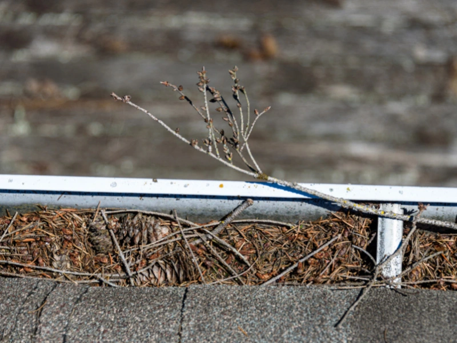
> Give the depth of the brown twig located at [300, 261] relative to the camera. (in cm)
67.8 cm.
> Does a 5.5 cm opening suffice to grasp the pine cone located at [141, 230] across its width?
Yes.
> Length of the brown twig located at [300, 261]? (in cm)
11.3 cm.
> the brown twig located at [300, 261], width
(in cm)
0.4 cm.
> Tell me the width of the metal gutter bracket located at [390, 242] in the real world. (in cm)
2.8 cm.
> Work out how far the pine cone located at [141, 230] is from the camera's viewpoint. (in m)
0.694 m.
